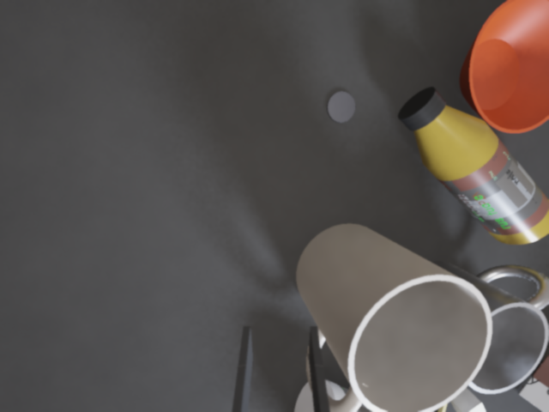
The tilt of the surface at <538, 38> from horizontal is 55°.
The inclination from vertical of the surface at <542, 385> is 43°.
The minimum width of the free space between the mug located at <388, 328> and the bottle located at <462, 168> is 6.4 cm.
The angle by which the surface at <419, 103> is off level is 90°.
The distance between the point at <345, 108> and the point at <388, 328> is 18.1 cm.
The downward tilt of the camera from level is 74°.
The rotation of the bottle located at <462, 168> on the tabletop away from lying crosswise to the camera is 40°.
